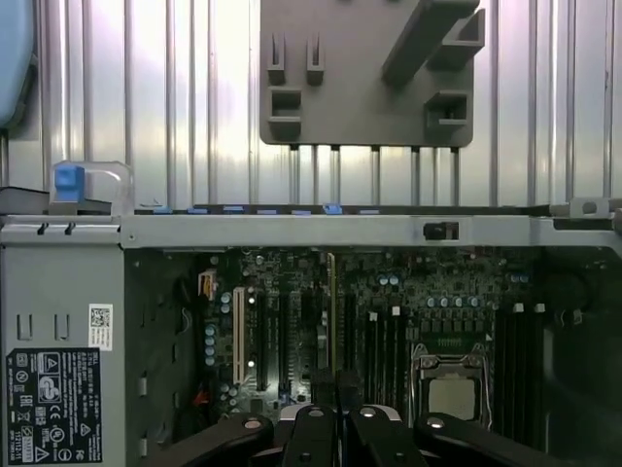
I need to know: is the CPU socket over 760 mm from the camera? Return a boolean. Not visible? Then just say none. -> False.
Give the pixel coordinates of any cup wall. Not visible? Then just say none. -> none
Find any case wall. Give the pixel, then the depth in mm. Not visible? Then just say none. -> (321,229), 207 mm
